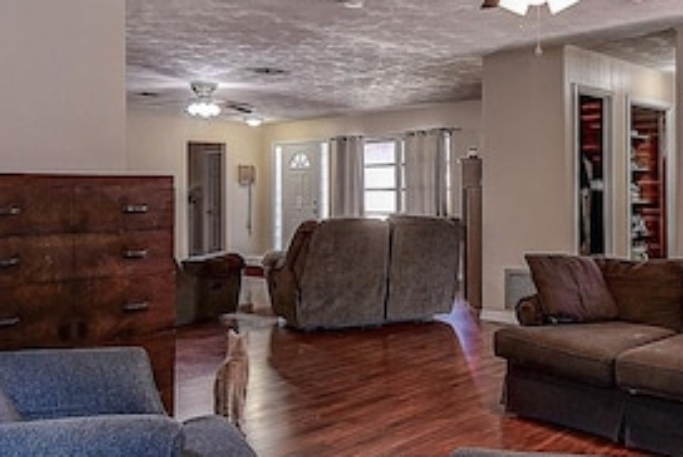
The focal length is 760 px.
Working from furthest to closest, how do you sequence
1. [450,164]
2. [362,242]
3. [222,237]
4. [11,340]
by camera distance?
[222,237] → [450,164] → [362,242] → [11,340]

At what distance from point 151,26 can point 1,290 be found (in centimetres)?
338

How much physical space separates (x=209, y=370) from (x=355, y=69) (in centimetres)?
342

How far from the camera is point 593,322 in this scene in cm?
411

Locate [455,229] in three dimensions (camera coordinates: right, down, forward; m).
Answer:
(1.12, 0.00, 7.27)

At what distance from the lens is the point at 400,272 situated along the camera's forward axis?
6.99 meters

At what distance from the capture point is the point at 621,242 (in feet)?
22.4

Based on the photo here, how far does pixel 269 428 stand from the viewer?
3960mm

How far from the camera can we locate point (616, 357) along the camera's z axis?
3.48 metres

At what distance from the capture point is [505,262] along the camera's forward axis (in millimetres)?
6754

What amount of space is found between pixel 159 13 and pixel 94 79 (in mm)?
1965

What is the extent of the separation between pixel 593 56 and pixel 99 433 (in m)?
5.93

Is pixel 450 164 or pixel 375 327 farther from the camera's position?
pixel 450 164

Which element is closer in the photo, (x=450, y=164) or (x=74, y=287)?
(x=74, y=287)

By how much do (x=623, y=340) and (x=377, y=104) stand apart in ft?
22.9

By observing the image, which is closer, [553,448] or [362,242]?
[553,448]

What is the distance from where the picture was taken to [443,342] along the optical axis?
614 centimetres

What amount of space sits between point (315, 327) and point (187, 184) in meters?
6.03

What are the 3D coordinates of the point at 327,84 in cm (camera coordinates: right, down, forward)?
(-13, -162, 843)

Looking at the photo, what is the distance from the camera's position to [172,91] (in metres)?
9.40

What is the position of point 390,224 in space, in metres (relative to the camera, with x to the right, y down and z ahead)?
(0.46, -0.05, 6.85)

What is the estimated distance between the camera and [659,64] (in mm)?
7234

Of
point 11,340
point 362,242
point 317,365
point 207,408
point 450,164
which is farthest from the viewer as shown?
point 450,164
